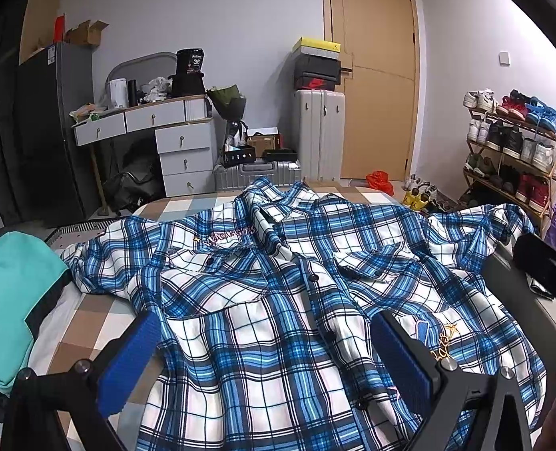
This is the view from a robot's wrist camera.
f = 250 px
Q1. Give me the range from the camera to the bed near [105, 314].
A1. roughly 0.320 meters

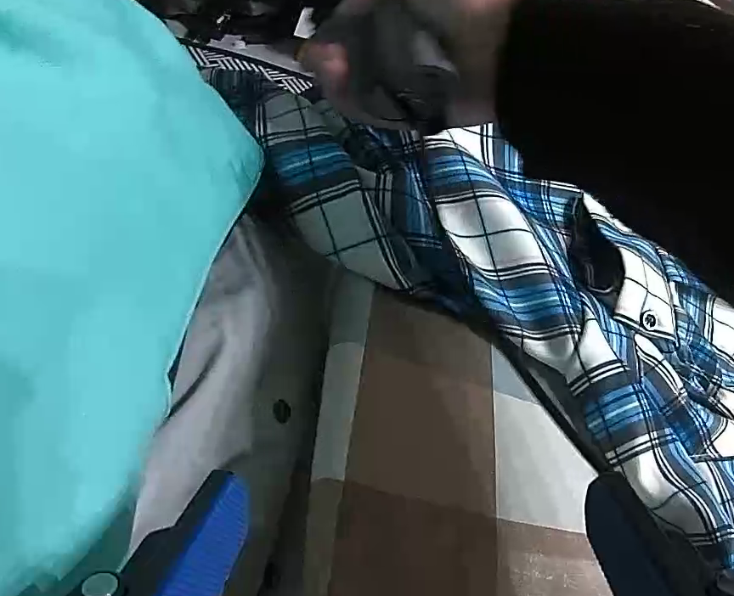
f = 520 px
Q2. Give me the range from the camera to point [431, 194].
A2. roughly 0.244 meters

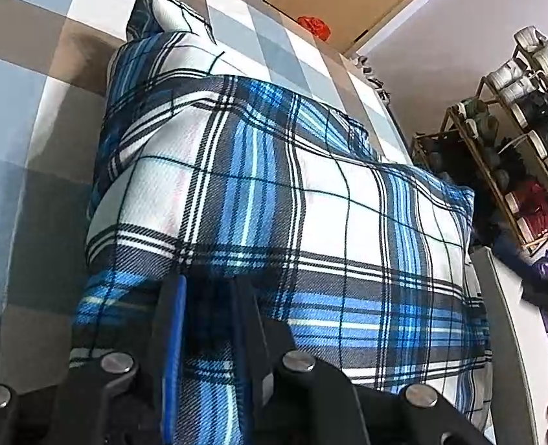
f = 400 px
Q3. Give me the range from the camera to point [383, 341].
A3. roughly 0.161 meters

